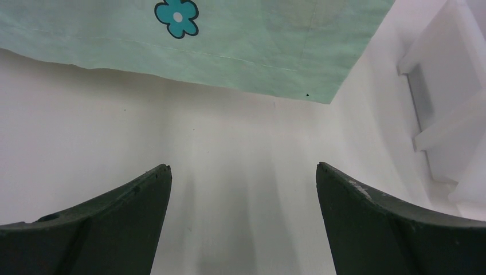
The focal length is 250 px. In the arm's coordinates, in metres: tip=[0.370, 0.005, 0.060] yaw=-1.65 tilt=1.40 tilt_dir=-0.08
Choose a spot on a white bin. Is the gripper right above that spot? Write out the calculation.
White bin: at (442, 63)
Going straight down, the gripper lands at: (243, 194)
Error right in the image: about 0.167 m
Error up in the image: about 0.097 m
Image right, in the arm's axes = (cos(yaw), sin(yaw)) = (cos(-1.65), sin(-1.65)) = (-0.079, -0.997)
Image up, in the arm's axes = (-sin(yaw), cos(yaw)) = (0.997, -0.079)
Move = error right * image right + error up * image up = 0.167 * (-0.079, -0.997) + 0.097 * (0.997, -0.079) = (0.084, -0.174) m
Goal = tip + move = (0.370, 0.005) + (0.084, -0.174) = (0.454, -0.169) m
Distance to move = sqrt(0.084^2 + (-0.174)^2) = 0.193 m
Lined up (within 0.02 m)? 0.193 >= 0.02, so no
